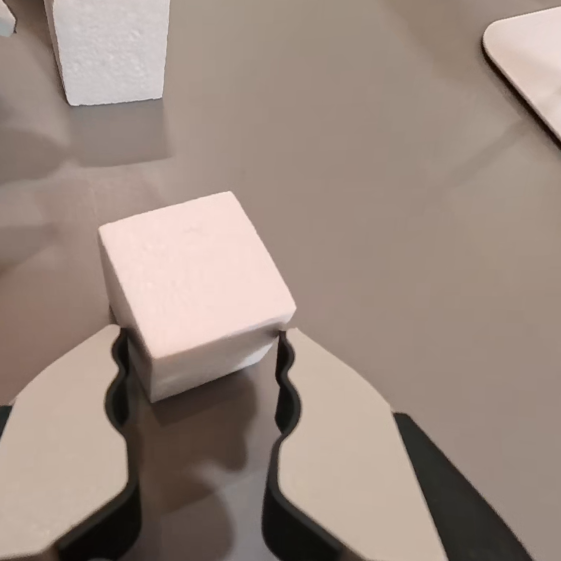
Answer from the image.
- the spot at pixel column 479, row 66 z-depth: 31.6 cm
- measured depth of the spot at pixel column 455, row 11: 33.9 cm
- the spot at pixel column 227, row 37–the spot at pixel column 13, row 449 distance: 25.8 cm
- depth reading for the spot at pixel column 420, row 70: 29.7 cm
